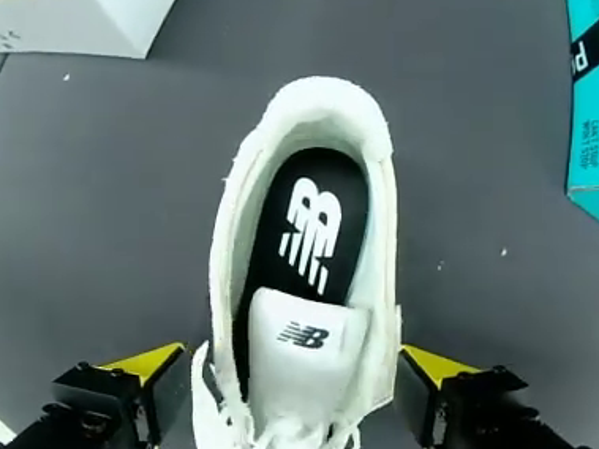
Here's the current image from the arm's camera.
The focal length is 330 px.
What depth does the camera see the point at (315, 291) at (mm)? Digits only.
174
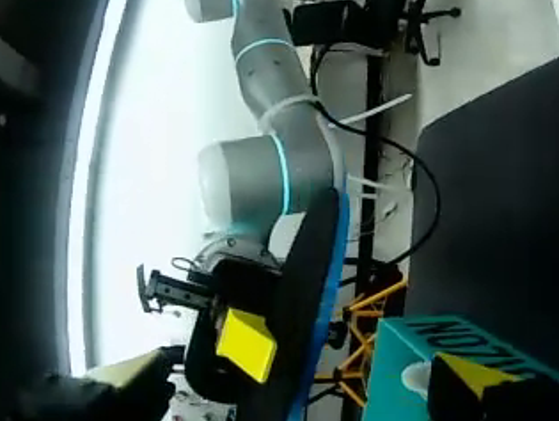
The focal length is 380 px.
What depth does the camera see the point at (535, 327) at (mm)? Digits only.
403
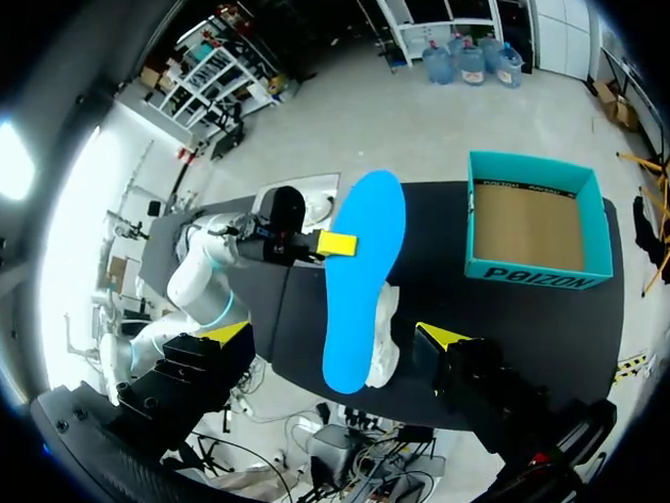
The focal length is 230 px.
What depth does the camera see the point at (202, 169) at (mm)? Digits only.
3616
